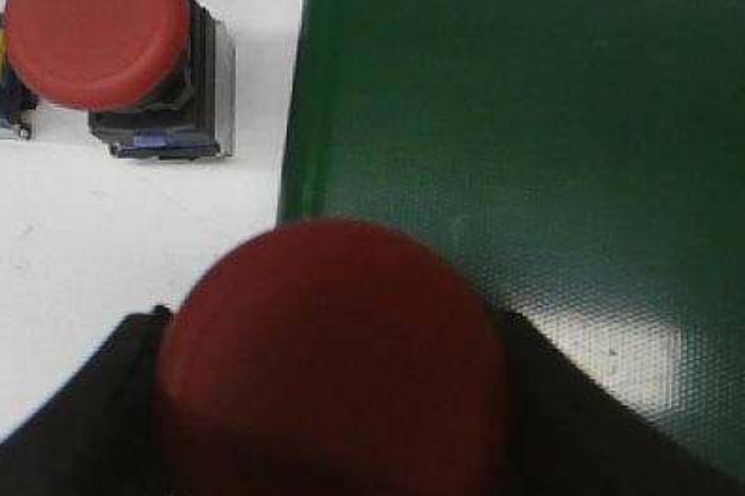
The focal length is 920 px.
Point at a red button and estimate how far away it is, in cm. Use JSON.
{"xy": [97, 19], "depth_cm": 18.6}
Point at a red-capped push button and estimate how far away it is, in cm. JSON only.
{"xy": [332, 368], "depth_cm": 10.1}
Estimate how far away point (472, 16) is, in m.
0.18
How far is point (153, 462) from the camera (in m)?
0.11
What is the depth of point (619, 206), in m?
0.17
